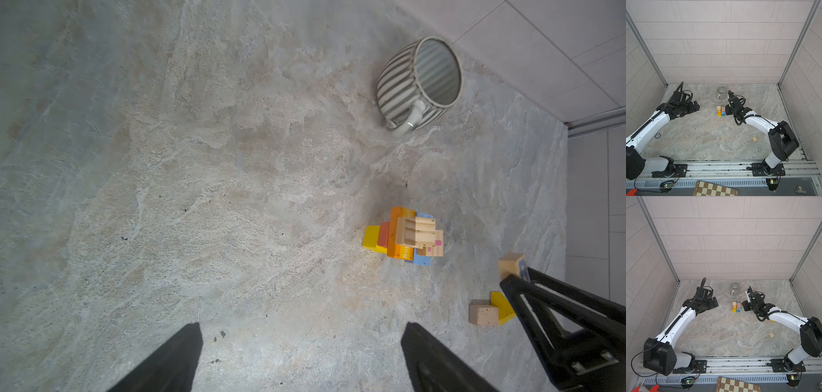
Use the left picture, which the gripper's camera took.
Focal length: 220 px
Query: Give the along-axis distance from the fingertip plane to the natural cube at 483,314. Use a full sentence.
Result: The along-axis distance from the fingertips to the natural cube at 483,314 works out to 19.9 cm.
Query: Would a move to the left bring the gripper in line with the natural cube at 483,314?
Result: No.
